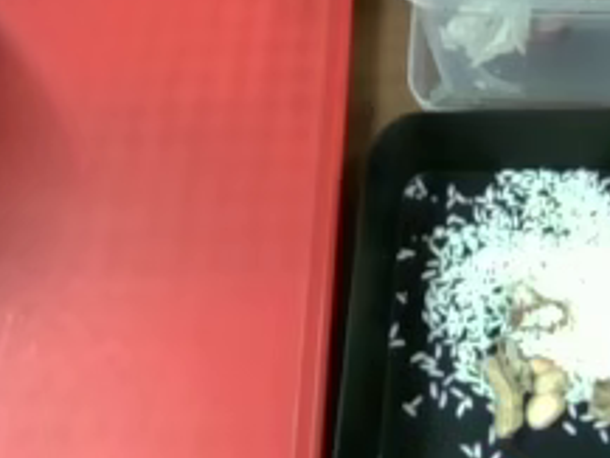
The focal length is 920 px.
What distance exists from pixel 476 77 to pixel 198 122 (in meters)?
0.145

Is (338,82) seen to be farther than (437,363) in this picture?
Yes

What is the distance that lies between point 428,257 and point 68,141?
8.00 inches

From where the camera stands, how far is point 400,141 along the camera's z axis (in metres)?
0.411

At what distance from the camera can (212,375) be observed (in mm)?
421

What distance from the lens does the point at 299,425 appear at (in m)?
0.398

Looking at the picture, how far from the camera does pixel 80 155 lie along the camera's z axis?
19.10 inches

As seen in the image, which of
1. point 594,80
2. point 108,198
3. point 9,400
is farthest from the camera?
point 108,198

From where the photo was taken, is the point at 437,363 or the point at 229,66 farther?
the point at 229,66

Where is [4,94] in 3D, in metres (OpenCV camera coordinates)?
(-0.164, -0.075, 0.514)

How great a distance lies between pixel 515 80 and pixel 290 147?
0.116 metres

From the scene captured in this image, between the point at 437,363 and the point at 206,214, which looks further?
the point at 206,214

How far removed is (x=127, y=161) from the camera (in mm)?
476

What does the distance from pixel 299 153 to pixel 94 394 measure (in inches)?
5.77

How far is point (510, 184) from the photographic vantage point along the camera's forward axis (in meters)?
0.419

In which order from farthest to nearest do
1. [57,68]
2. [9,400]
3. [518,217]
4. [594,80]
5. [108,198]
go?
[57,68] > [108,198] > [9,400] > [518,217] > [594,80]

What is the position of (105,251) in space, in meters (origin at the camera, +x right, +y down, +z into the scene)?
(-0.096, 0.010, 0.459)

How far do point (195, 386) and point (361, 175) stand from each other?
12.0 cm

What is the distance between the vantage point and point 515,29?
14.24 inches

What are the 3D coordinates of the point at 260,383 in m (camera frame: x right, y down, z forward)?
(-0.018, 0.067, 0.413)

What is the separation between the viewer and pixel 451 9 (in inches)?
13.83

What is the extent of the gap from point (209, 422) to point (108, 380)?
0.054 meters

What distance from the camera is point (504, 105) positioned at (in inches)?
16.88
